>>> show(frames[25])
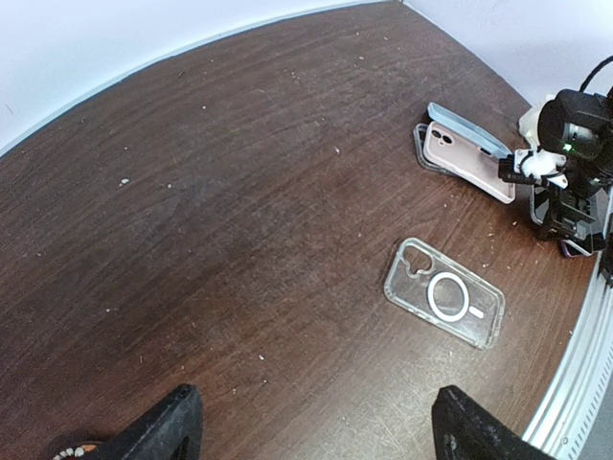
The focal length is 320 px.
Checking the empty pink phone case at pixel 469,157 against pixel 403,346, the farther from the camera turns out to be the empty pink phone case at pixel 469,157.
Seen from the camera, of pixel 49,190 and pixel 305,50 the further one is pixel 305,50.
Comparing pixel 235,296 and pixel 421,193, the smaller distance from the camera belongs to pixel 235,296.
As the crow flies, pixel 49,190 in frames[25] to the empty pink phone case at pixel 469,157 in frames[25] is 54.5 centimeters.
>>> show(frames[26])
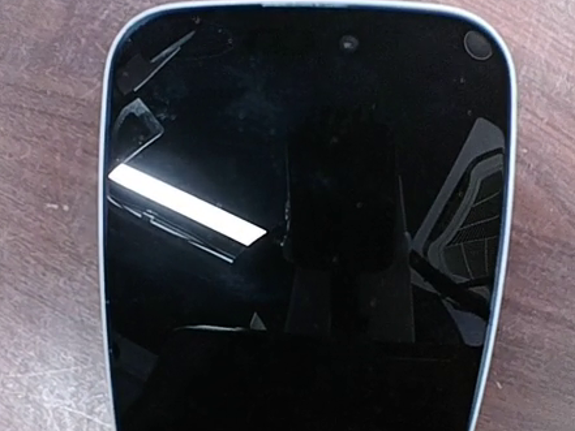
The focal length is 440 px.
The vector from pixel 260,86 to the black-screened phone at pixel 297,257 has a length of 3.0 centimeters.
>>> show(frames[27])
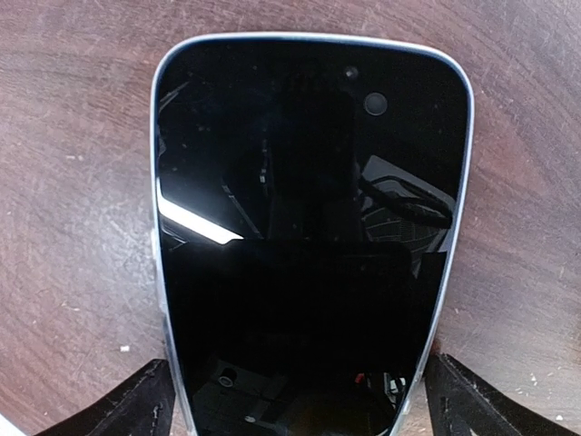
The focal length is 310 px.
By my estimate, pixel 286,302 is 8.7 centimeters from the camera.
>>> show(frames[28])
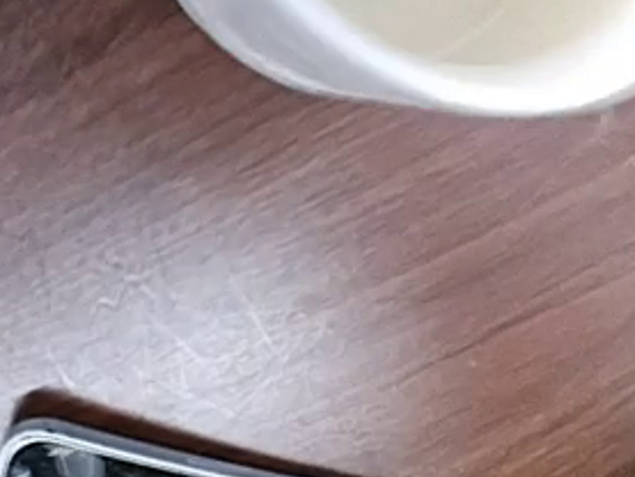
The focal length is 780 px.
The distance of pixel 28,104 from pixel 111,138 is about 2.1 centimeters.
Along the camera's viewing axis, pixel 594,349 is 22.0 centimeters out.
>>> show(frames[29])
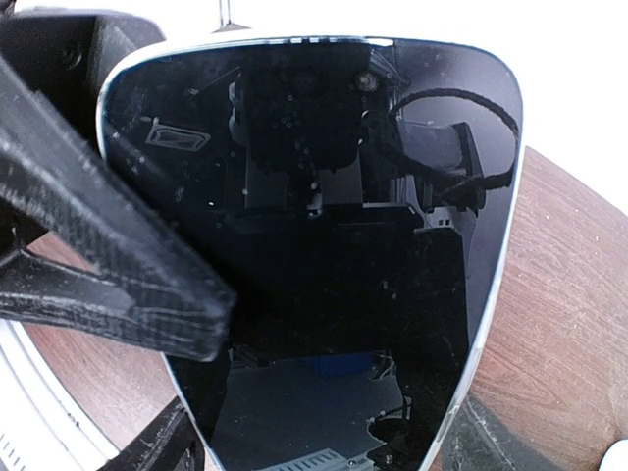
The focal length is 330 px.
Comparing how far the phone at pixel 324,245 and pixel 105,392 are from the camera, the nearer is the phone at pixel 324,245.
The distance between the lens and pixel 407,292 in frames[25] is 32.5 centimeters.
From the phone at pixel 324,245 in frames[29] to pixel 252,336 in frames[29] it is 2.5 centimeters.
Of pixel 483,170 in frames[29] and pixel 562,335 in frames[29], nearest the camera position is pixel 483,170 in frames[29].
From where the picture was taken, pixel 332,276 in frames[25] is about 31.7 centimeters away.
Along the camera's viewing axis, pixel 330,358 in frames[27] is 9.0 centimeters out.
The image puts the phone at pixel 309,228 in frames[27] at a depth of 8.2 centimeters.
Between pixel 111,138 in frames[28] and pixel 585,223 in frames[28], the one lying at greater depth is pixel 585,223 in frames[28].
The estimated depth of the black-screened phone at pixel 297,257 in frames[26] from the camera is 7.6 centimeters.
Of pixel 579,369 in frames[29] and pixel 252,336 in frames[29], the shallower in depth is pixel 252,336 in frames[29].
